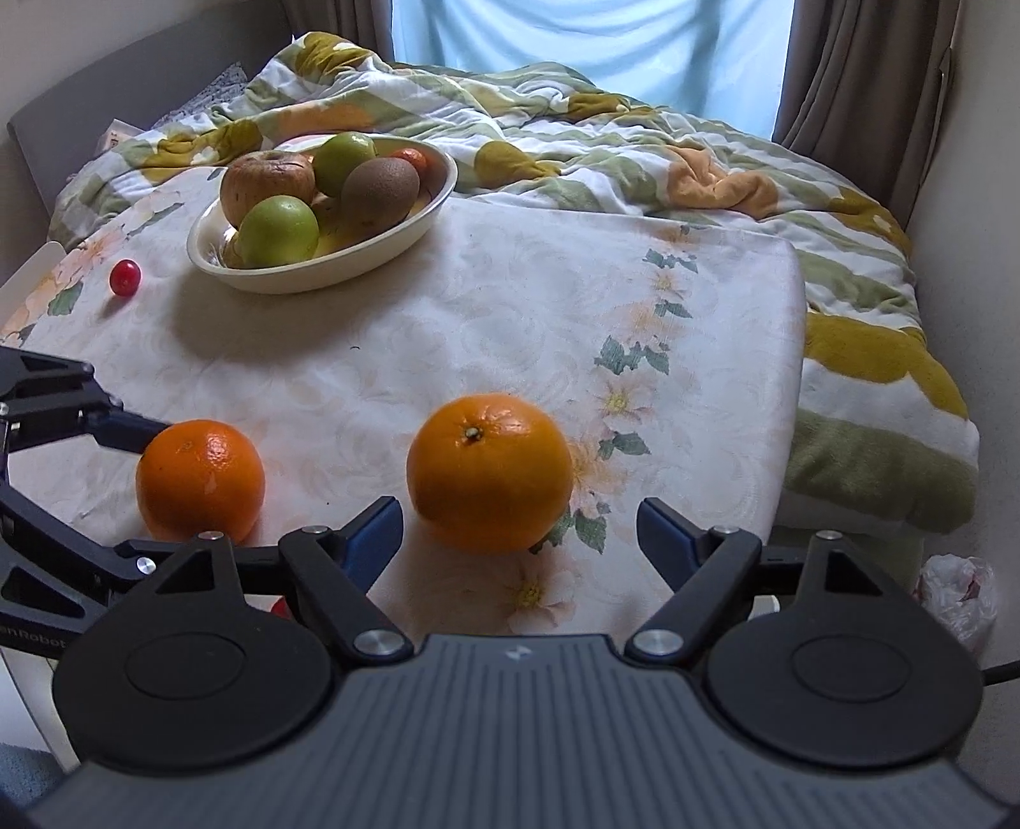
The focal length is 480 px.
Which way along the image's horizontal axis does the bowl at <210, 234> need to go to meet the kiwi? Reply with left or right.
Right.
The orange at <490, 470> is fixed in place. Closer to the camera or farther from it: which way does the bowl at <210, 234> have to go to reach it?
Closer.
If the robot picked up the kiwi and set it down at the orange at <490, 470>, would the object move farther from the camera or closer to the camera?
Closer.
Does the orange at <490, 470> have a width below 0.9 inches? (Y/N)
N.
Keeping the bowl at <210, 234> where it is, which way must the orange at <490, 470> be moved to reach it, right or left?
Left.
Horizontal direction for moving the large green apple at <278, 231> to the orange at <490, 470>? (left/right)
Right.
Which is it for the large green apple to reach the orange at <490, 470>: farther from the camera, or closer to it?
Closer.
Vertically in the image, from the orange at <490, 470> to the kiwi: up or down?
Up.
